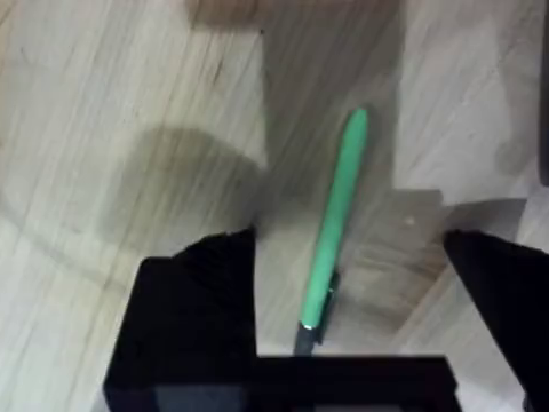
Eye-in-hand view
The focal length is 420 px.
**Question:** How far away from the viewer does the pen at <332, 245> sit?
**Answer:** 20.4 cm.

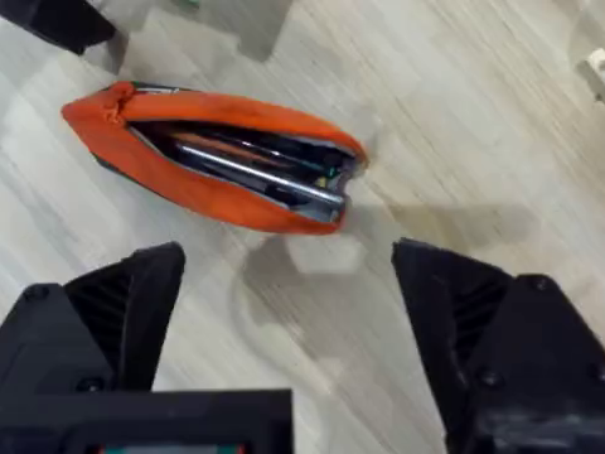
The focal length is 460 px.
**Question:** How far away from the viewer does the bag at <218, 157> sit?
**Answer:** 35.8 cm.

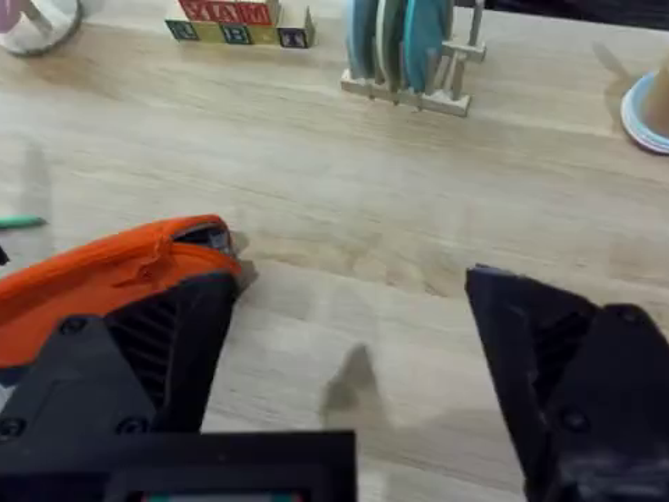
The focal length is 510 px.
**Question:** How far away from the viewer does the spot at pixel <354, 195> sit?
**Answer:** 47.1 cm.

